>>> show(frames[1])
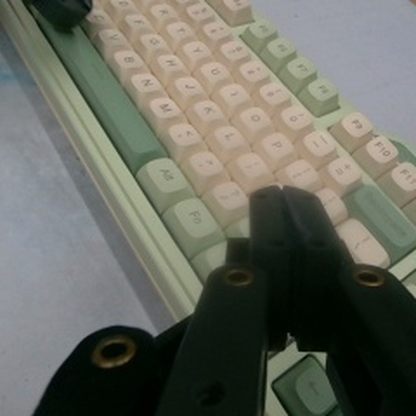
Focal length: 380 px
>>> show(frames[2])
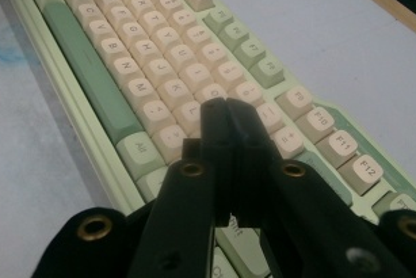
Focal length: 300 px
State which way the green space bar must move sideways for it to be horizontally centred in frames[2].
Right
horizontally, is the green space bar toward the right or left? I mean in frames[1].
Left
